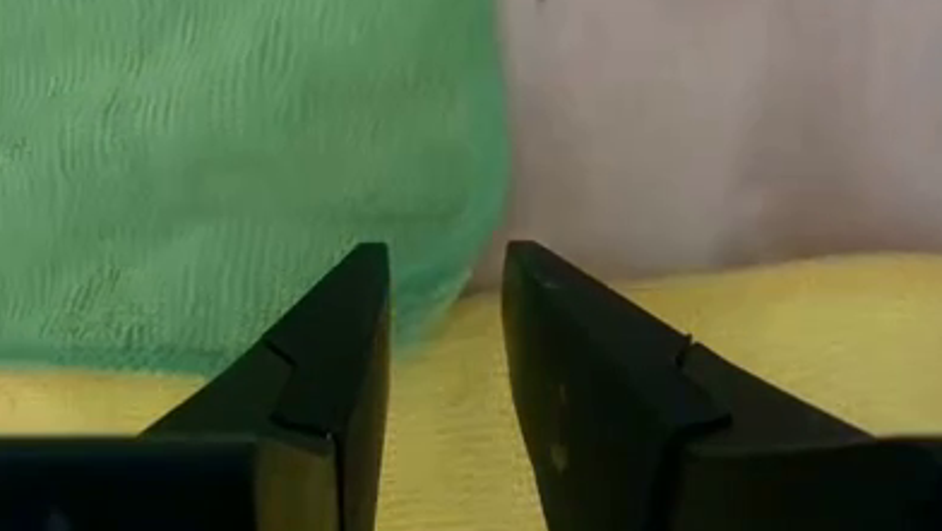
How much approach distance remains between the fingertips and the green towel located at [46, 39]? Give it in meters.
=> 0.040m.
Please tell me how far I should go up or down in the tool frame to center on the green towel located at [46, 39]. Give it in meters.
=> 0.027m up.
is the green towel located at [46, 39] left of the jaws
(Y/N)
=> Y.
